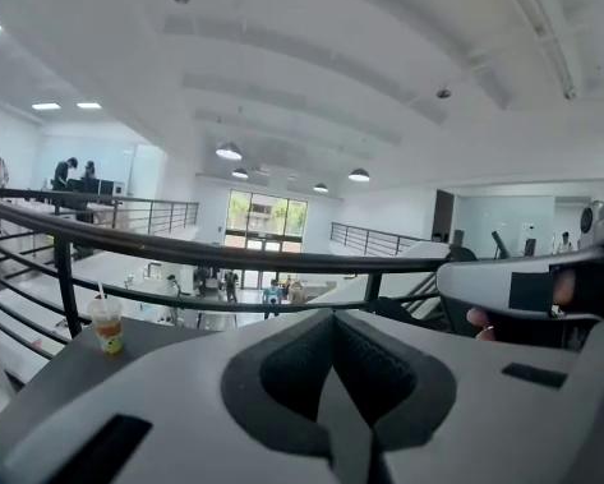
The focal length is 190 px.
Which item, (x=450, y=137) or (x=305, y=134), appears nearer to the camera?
(x=450, y=137)

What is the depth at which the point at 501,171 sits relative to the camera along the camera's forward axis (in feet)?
7.677

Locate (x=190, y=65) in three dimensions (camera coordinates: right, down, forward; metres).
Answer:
(-2.263, -3.202, 2.583)

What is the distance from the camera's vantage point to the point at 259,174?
260.56 inches

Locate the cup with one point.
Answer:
(107, 325)

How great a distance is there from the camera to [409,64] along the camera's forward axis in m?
1.979

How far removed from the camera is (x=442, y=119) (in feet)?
10.043

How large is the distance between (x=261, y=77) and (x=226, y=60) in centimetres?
73.1

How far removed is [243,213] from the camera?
6.759 metres

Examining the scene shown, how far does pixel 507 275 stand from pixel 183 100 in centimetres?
537.7

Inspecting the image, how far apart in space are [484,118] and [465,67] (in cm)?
161.0

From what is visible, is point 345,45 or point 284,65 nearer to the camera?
point 345,45

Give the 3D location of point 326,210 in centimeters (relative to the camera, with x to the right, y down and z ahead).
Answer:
(87.5, -116.2, 693.4)

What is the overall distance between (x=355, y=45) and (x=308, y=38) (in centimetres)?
73.1

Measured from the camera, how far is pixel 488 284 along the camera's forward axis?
0.251 feet

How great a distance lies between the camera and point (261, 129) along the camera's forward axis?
184.59 inches

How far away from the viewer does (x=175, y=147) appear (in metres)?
4.160

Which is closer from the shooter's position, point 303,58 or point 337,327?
point 337,327
